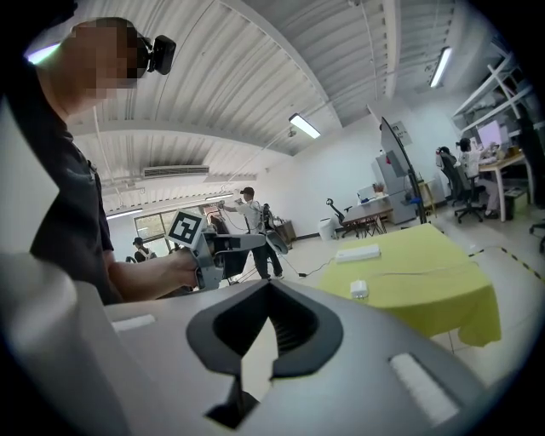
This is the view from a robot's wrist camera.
the charger seen at (358, 289) depth (from camera) (mm): 347
pixel (356, 128) depth estimate (mm): 2625
lens-to-strip seen at (358, 253) distance (mm): 554
pixel (333, 261) z-depth (mm): 648
